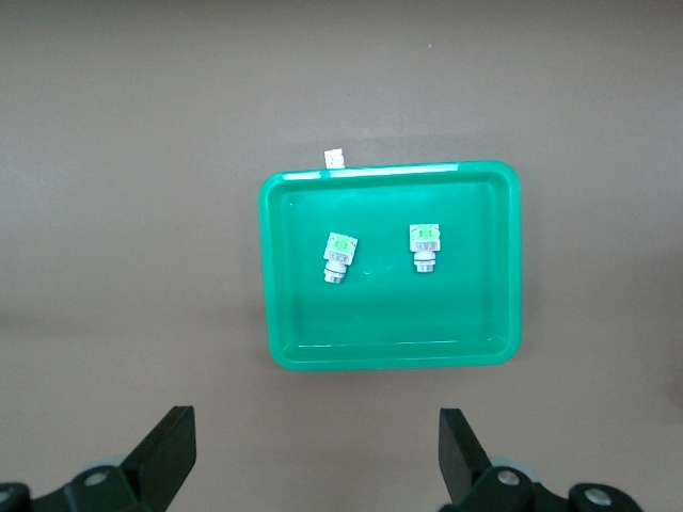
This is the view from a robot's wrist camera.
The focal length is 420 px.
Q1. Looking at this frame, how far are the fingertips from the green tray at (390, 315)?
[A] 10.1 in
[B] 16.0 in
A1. [B]

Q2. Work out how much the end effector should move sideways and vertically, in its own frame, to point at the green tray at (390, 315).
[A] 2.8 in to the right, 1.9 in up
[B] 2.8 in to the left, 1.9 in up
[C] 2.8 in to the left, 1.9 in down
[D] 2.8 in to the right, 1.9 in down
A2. [D]

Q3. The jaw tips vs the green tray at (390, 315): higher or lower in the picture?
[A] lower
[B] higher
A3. [A]

